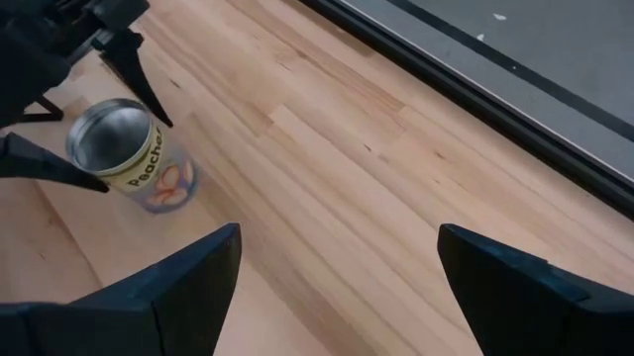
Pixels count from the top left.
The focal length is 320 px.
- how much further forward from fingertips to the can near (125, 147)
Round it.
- Approximately 6 in.
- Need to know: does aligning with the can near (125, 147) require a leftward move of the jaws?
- Yes.
